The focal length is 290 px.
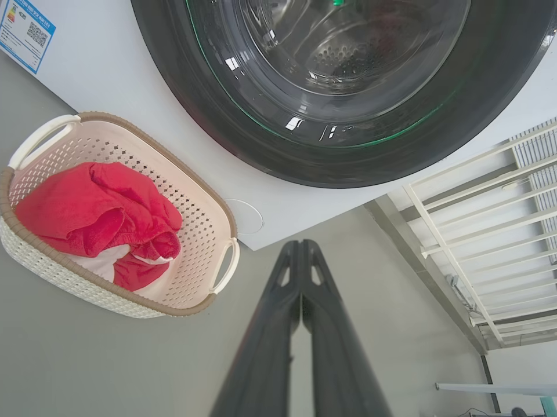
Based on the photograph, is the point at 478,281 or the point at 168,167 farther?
the point at 478,281

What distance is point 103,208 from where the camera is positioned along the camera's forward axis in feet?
1.181

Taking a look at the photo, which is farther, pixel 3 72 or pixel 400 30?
pixel 3 72

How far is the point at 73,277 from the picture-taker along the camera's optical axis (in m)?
0.337

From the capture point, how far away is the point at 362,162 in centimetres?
41.3

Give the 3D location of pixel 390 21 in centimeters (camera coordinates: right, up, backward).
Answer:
(14.1, 23.7, -34.1)

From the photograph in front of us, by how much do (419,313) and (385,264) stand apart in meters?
0.368

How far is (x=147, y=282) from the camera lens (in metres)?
0.458

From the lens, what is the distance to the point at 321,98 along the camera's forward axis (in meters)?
0.425

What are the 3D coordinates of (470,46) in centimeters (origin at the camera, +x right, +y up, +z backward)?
(21.7, 18.4, -29.7)

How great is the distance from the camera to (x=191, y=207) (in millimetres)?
517

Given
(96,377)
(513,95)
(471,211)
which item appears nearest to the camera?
(513,95)

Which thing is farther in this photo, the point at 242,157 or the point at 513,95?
the point at 242,157

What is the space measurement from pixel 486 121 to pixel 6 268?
0.626m

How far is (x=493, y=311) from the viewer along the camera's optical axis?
6.375 feet

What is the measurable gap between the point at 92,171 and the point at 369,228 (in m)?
1.227

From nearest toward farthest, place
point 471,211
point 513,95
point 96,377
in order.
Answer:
point 513,95, point 96,377, point 471,211

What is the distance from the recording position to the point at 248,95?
15.79 inches

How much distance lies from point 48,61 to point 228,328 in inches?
21.20

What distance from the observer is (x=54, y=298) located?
15.34 inches

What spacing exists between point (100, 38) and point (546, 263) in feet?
7.392

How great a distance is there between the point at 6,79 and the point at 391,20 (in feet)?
1.916

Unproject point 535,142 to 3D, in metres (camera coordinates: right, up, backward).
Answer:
(1.198, 0.310, -1.211)
